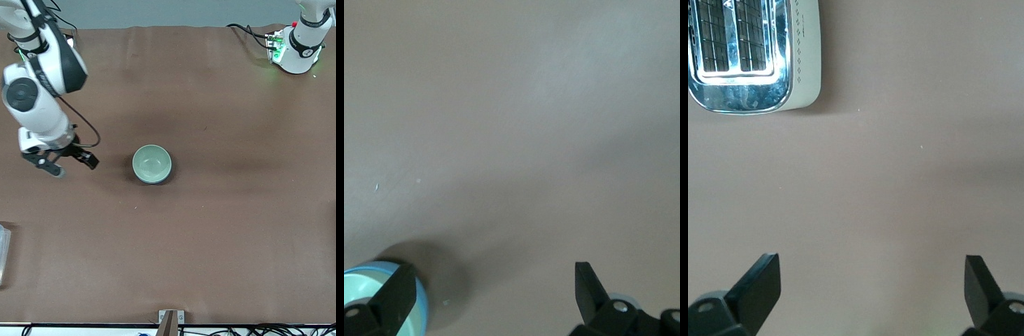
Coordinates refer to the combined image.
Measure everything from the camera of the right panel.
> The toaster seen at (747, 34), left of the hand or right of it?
left
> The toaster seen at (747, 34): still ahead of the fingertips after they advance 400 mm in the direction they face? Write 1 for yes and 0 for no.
0
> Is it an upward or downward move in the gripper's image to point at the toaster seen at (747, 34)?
up
